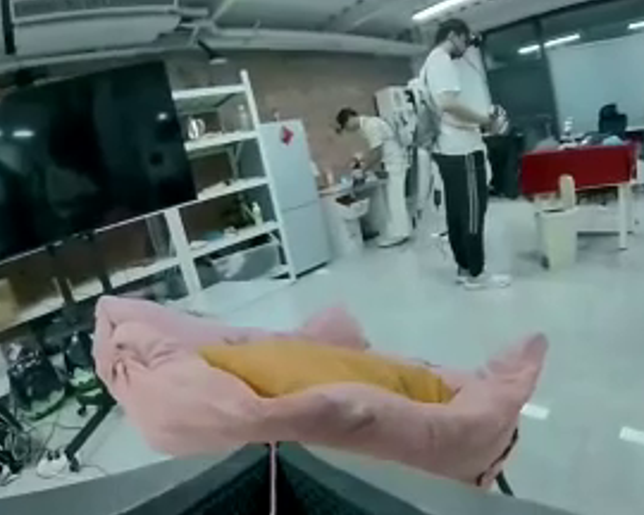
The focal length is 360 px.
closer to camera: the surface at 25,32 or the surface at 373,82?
surface at 25,32
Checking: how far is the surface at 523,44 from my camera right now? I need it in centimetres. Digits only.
455
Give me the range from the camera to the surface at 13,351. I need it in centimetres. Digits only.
174
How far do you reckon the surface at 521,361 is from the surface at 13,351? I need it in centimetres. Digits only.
258
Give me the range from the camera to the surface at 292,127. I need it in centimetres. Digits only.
331
